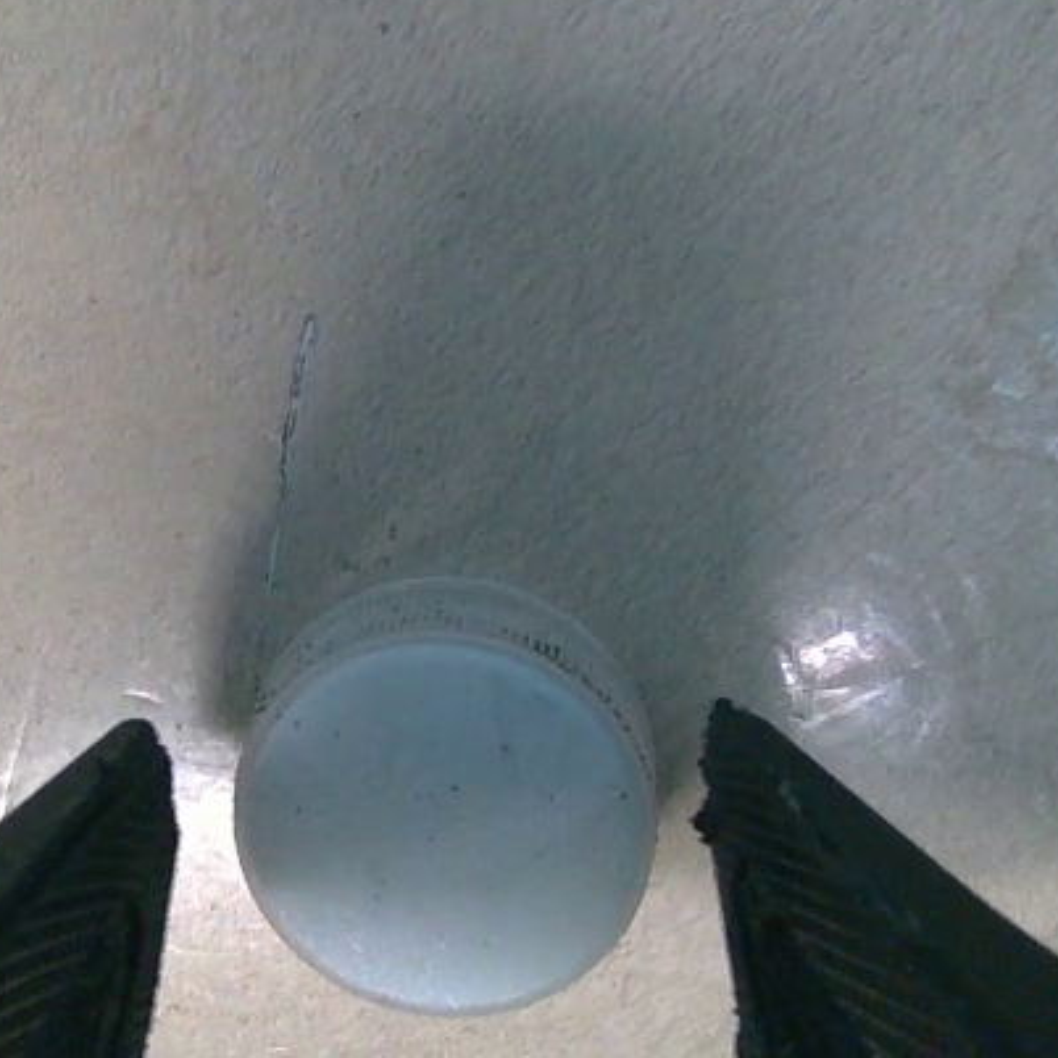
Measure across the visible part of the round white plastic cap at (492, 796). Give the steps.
True size ≈ 3.7 cm
Endpoints: (238, 796), (654, 796)
Apparent size = 654 - 238 = 416 px
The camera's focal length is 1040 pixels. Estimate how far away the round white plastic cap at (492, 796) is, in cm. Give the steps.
Distance from the camera = focal length * true size / apparent size = 1040 * 3.7 / 416 = 9.2 cm
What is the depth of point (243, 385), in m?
0.098
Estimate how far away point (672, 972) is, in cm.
10.6
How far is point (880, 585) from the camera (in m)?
0.096
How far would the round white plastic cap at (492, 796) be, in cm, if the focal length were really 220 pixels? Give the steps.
Distance from the camera = focal length * true size / apparent size = 220 * 3.7 / 416 = 2.0 cm
